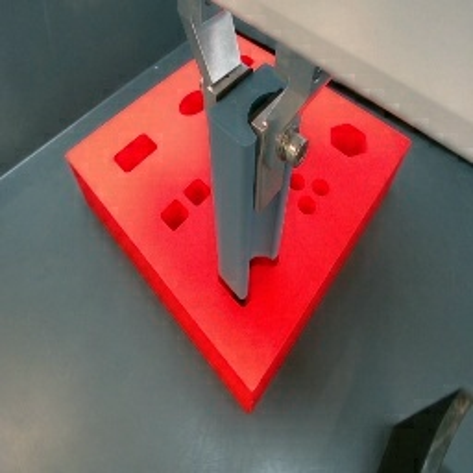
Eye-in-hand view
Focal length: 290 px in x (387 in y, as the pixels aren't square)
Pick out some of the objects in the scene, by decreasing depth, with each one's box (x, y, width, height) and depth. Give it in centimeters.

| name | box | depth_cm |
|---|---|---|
| red block with holes | [67, 63, 341, 347] | 24.8 |
| black metal part | [379, 390, 94, 83] | 15.7 |
| black metal part | [207, 65, 83, 234] | 14.9 |

